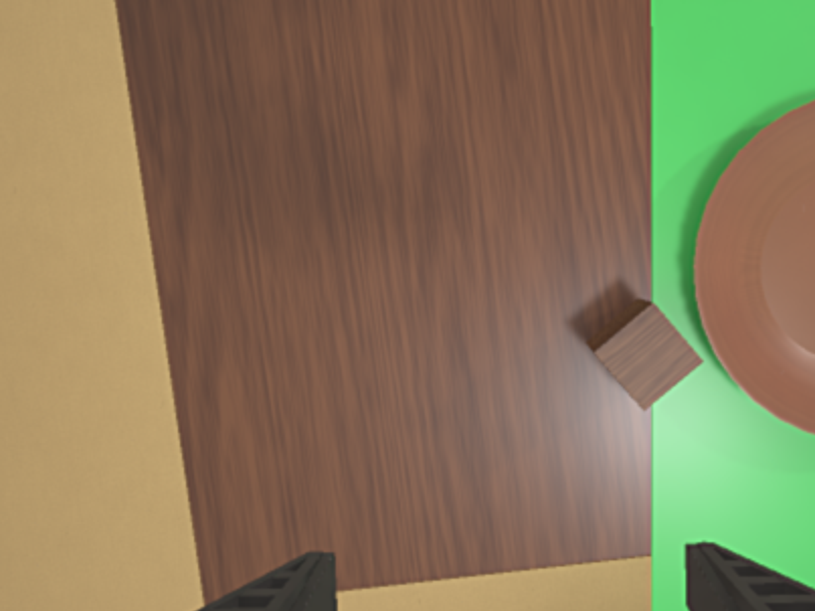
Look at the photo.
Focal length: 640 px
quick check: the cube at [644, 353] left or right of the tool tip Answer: right
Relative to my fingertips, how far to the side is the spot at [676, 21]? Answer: right 3.7 inches
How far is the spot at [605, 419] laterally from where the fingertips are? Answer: right 2.3 inches
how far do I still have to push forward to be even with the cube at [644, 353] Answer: 8.1 inches
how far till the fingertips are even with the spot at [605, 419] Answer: 9.6 inches
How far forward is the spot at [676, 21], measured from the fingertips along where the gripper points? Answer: 9.8 inches
